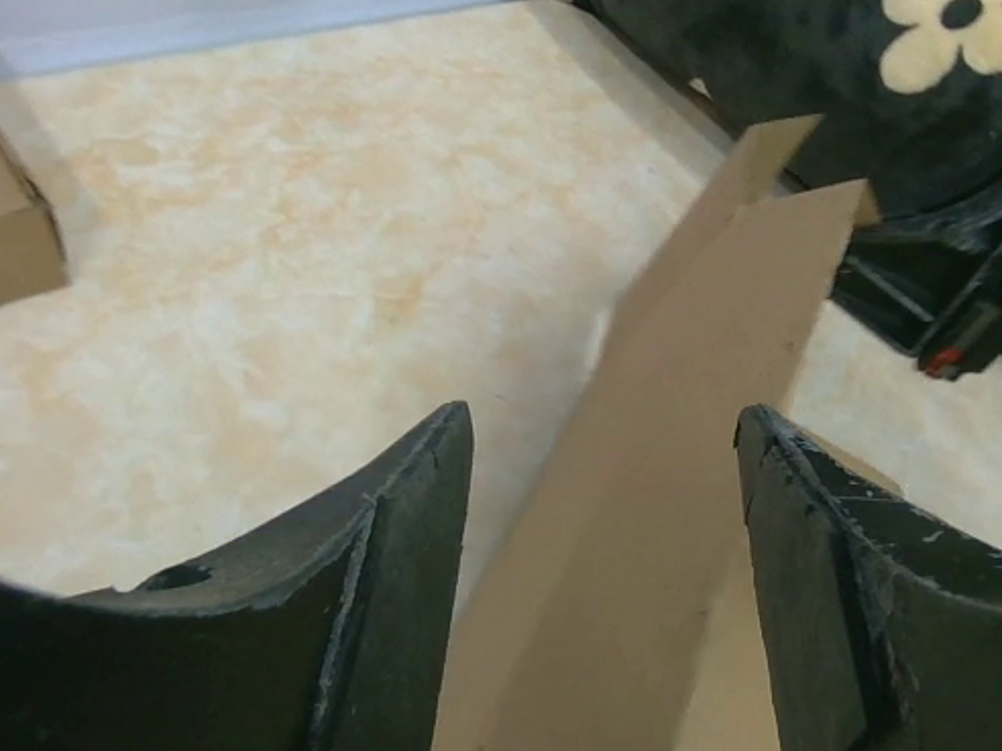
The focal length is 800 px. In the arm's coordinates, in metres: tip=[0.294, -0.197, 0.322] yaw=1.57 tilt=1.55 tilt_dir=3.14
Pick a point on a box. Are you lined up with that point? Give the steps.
Box: pixel (3, 239)
Spot straight below the gripper: (426, 742)
Gap right in the picture: about -0.252 m
Gap up in the picture: about 0.200 m
Picture right, in the arm's axes = (cos(yaw), sin(yaw)) = (cos(1.57), sin(1.57)) = (0.001, 1.000)
Picture up, in the arm's axes = (-sin(yaw), cos(yaw)) = (-1.000, 0.001)
Move = gap right * picture right + gap up * picture up = -0.252 * (0.001, 1.000) + 0.200 * (-1.000, 0.001) = (-0.200, -0.252) m
Goal = tip + move = (0.294, -0.197) + (-0.200, -0.252) = (0.094, -0.449) m
Distance to move = sqrt((-0.200)^2 + (-0.252)^2) = 0.322 m
Lined up (within 0.02 m)? 0.322 >= 0.02, so no
